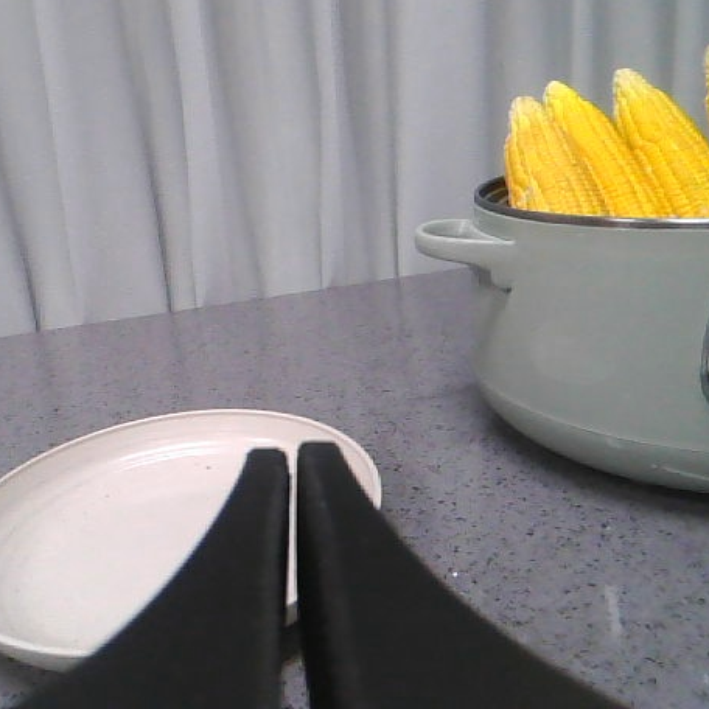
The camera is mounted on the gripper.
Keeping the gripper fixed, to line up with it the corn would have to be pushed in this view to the left.
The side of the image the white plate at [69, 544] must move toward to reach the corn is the right.
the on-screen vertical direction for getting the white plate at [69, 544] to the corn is up
